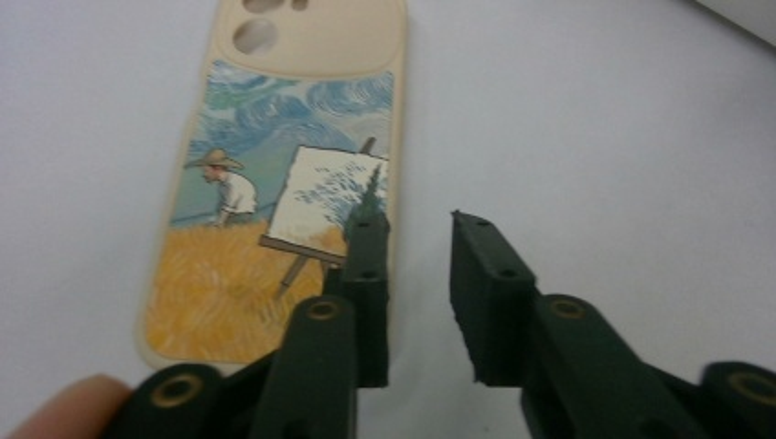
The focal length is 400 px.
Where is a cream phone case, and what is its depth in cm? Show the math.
Pixel: (290, 149)
Endpoints: (182, 160), (393, 211)
Apparent size = √((393 - 182)² + (211 - 160)²) = 217 px
True size ≈ 8.1 cm
Depth = focal length · true size / apparent size = 400 · 8.1 / 217 = 14.9 cm
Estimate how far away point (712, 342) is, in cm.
14.3
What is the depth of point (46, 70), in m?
0.170
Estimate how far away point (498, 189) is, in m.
0.160
